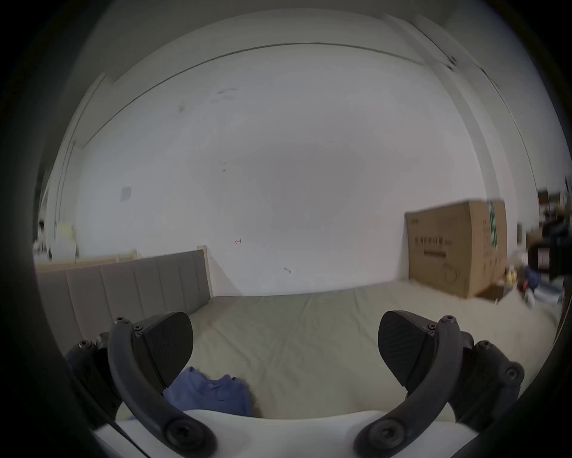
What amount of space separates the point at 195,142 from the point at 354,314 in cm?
165.5

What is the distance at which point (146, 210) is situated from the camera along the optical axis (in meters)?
1.167

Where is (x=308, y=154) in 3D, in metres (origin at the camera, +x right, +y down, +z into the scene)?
(0.162, -0.545, 1.137)

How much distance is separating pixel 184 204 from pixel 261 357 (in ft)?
3.844

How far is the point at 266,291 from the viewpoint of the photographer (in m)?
1.104

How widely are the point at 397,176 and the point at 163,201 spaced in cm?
191.8

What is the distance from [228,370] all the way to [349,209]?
1111mm

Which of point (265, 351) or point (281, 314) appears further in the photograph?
point (281, 314)

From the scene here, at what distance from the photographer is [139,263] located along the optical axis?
570mm

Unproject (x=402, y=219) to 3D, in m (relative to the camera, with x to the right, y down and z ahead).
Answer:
(0.886, -0.080, 1.090)

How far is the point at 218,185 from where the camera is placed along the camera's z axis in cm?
115.3

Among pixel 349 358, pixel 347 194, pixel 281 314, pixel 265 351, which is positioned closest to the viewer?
pixel 349 358

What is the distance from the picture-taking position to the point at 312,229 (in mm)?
1111

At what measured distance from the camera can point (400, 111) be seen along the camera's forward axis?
1124mm

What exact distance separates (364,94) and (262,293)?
1929 millimetres

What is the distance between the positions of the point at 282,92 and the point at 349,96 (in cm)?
59.9

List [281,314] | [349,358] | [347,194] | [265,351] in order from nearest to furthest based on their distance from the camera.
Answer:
[349,358], [265,351], [281,314], [347,194]

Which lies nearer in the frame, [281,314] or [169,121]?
[281,314]

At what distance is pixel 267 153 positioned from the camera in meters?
1.149

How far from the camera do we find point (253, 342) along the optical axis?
0.567 metres

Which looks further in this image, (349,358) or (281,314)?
(281,314)

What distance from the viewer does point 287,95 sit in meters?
1.173

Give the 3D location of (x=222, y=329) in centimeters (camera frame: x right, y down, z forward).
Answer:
(-30.3, 47.4, 68.0)
